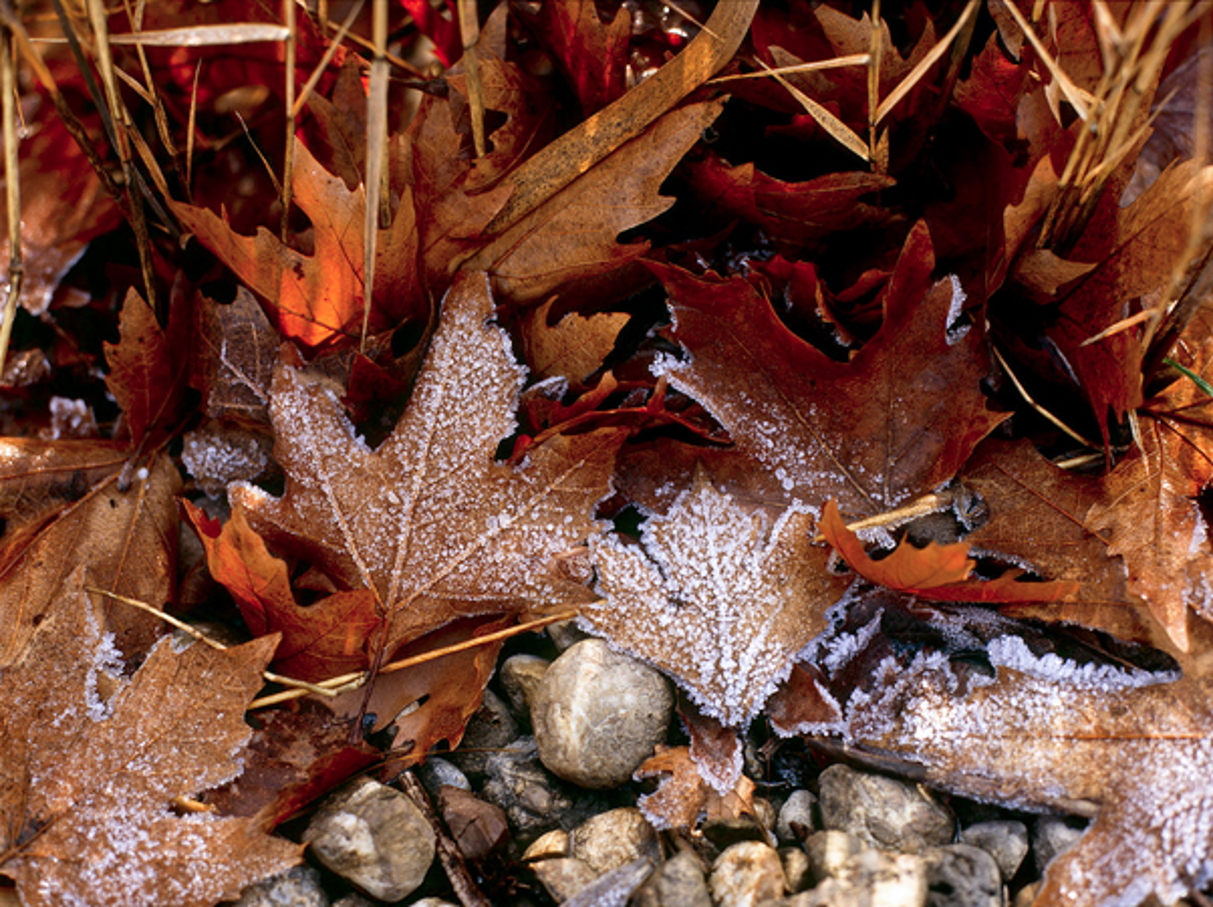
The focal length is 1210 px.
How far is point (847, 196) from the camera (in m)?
0.360
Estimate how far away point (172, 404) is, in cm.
38.9
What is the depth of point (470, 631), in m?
0.358
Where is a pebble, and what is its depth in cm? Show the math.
Location: (599, 716)
Edges: (569, 781), (625, 656)
Size in pixels = sqrt((625 - 569)^2 + (781 - 656)^2) = 137 px
Physical size ≈ 3.8 cm
Distance = focal length * physical size / size in pixels = 1210 * 3.8 / 137 = 33.6 cm
